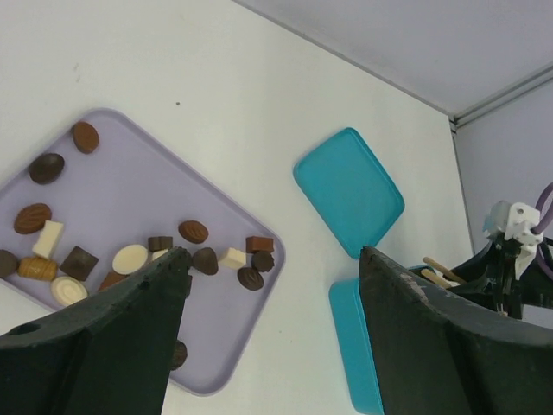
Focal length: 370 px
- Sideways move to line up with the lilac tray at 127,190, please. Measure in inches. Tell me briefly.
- About 6.7in left, I think.
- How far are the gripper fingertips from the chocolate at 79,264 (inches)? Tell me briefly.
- 11.4in, roughly.
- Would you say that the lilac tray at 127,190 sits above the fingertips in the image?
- Yes.
